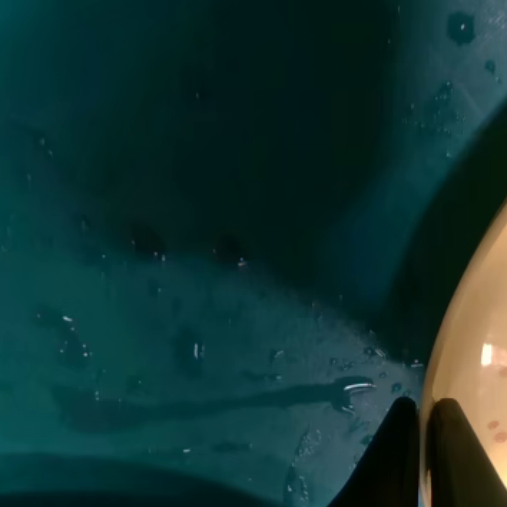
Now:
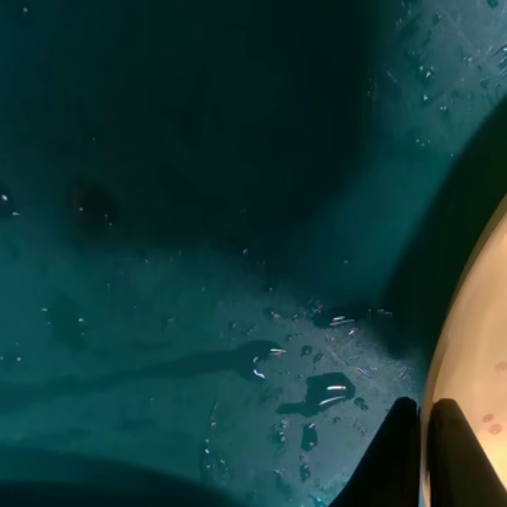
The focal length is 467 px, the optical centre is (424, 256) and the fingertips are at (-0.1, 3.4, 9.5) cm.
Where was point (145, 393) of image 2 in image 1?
[246, 419]
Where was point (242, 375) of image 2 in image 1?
[335, 407]
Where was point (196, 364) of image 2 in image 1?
[296, 395]
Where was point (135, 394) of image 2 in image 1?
[237, 420]
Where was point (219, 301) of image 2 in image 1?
[325, 339]
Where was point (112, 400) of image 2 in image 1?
[216, 424]
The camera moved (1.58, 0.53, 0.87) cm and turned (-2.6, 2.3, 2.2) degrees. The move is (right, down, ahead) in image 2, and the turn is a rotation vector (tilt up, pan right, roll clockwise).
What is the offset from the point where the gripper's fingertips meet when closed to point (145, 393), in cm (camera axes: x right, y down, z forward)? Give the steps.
Match in image 1: (246, 419)
Lens distortion: small
Corrected for the turn = (246, 419) rotated by (2.6, -2.3, -2.2) degrees = (233, 405)
Disparity in x = 233 - 145 = 88 px
Pixels from centre = 233 - 424 = -191 px
Depth = (focal length × move right - pixels from centre × move ahead) / disparity = (467 × 1.58 - (-191) × 0.87) / 88 = (737.86 - (-166.17)) / 88 = 904.03 / 88 = 10.3 cm
Right of the camera = (x - centre x) × depth / focal length = (145 - 424) × 10.3 / 467 = -6.2 cm
Down from the camera = (y - centre y) × depth / focal length = (393 - 256) × 10.3 / 467 = 3.0 cm
From the fingertips = (right, down, depth) - fingertips = (-6.2, 3.0, 10.3) - (-0.1, 3.4, 9.5) = (-6.1, -0.4, 0.8) cm
Between the fingers? no
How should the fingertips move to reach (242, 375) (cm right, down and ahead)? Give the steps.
Match in image 1: (335, 407)
Lens distortion: small
Corrected for the turn = (335, 407) rotated by (2.6, -2.3, -2.2) degrees = (322, 389)
Disparity in x = 322 - 242 = 80 px
Pixels from centre = 322 - 424 = -102 px
Depth = (focal length × move right - pixels from centre × move ahead) / disparity = (467 × 1.58 - (-102) × 0.87) / 80 = (737.86 - (-88.74)) / 80 = 826.6 / 80 = 10.3 cm
Right of the camera = (x - centre x) × depth / focal length = (242 - 424) × 10.3 / 467 = -4.0 cm
Down from the camera = (y - centre y) × depth / focal length = (375 - 256) × 10.3 / 467 = 2.6 cm
From the fingertips = (right, down, depth) - fingertips = (-4.0, 2.6, 10.3) - (-0.1, 3.4, 9.5) = (-3.9, -0.8, 0.8) cm
Between the fingers? maybe
